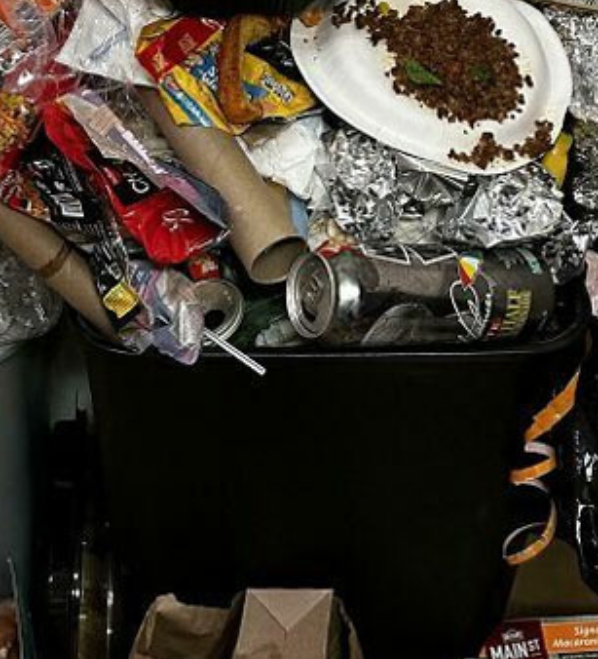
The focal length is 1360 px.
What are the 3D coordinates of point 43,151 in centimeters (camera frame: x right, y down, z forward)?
(-22, -15, 115)

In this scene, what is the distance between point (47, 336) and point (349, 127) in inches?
18.2

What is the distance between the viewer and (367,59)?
3.75 feet

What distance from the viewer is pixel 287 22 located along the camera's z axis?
1.16 metres

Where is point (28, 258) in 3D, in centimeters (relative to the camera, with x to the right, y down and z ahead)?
(-23, -6, 113)

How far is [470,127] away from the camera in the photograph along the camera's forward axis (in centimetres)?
112

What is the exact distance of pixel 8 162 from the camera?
3.72 ft

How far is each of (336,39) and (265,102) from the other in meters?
0.08

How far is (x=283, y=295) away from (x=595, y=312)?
0.27 metres

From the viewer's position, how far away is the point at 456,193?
1.13m

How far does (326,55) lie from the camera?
3.76ft

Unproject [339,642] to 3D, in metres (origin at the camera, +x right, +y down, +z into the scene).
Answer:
(0.04, 0.30, 1.33)

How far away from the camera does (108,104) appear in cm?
116

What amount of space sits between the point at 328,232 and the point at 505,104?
18cm

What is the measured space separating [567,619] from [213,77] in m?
0.72

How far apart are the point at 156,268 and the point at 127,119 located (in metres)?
0.14

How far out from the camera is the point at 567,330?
1.15 metres

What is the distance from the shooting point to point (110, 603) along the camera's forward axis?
1.42 m
